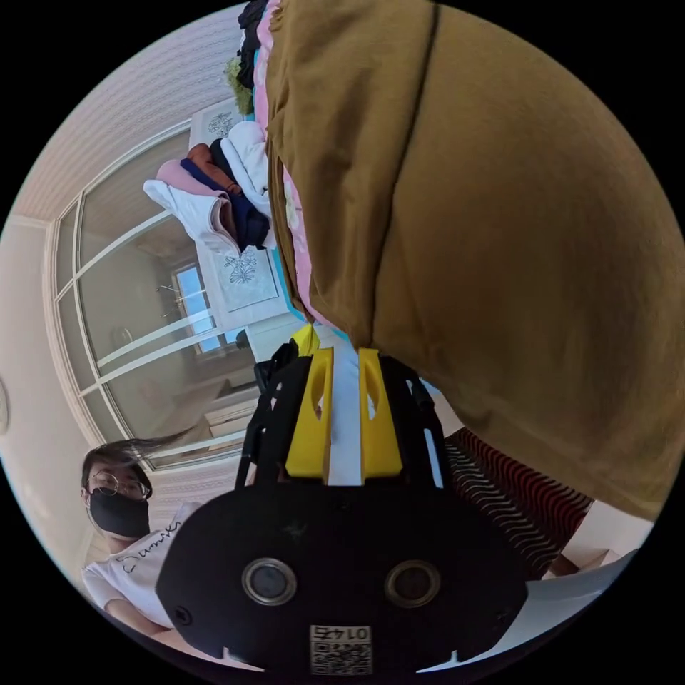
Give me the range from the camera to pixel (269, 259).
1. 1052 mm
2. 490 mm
1

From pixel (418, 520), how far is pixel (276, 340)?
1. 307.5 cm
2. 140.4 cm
2

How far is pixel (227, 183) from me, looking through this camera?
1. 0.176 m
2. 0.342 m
2

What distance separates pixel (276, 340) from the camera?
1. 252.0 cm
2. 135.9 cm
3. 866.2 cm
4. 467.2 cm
2

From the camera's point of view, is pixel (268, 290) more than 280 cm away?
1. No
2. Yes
1

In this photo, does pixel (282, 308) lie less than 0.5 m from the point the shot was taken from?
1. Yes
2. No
2

